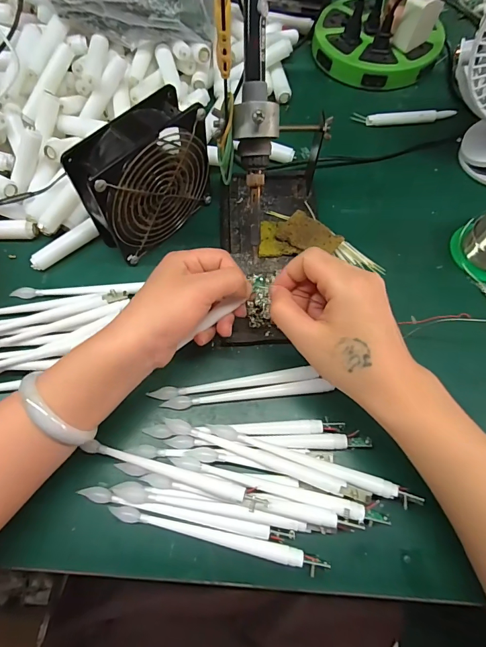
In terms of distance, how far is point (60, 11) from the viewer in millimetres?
379

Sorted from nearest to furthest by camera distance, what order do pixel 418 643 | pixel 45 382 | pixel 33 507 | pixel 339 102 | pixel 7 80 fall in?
1. pixel 45 382
2. pixel 33 507
3. pixel 7 80
4. pixel 339 102
5. pixel 418 643

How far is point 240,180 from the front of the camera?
15.84 inches

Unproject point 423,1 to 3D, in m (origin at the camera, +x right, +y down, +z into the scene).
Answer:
(0.209, -0.374, 0.424)

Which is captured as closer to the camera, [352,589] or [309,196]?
[352,589]

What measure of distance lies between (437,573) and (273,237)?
0.30m

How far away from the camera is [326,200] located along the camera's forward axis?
41.1 centimetres

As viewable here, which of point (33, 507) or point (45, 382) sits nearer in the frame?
point (45, 382)

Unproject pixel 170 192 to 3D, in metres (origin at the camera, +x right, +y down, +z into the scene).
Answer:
(-0.068, -0.124, 0.339)

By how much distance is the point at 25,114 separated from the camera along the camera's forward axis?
1.264 ft

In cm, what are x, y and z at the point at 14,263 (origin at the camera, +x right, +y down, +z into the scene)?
(-23.9, -6.4, 37.0)

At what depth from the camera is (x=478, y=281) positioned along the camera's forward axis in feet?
1.23

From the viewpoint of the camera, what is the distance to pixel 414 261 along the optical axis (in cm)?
38.2

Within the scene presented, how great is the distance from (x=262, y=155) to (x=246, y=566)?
0.29 m

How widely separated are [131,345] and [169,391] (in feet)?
0.29

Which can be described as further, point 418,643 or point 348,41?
point 418,643

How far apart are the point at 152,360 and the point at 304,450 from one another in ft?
0.46

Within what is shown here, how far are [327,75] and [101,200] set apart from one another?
0.39m

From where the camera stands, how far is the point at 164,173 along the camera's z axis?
0.32m

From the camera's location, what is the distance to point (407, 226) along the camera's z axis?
0.40 m

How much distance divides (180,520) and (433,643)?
40.53 inches

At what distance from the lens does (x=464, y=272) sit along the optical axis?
380mm

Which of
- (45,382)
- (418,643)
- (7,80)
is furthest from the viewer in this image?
(418,643)
